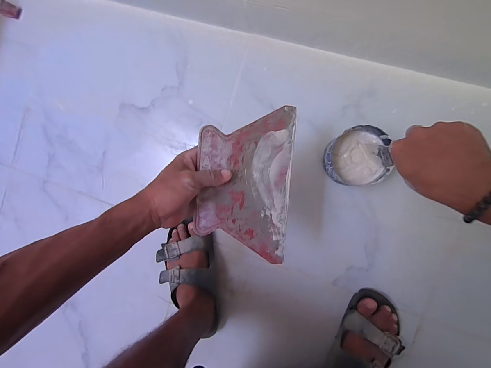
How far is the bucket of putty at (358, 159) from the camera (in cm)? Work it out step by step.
Edge pixels: (322, 164), (393, 164)
Actual size ≈ 13.5 cm
Size in the image = 393 - 322 = 71 px
Focal length ≈ 240 px
Distance = focal length · actual size / size in the image = 240 · 13.5 / 71 = 45.6 cm
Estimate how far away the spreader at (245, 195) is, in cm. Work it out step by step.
Edge pixels: (286, 105), (272, 263)
Actual size ≈ 21.9 cm
Size in the image = √((286 - 272)² + (263 - 105)²) = 159 px
Distance = focal length · actual size / size in the image = 240 · 21.9 / 159 = 33.1 cm
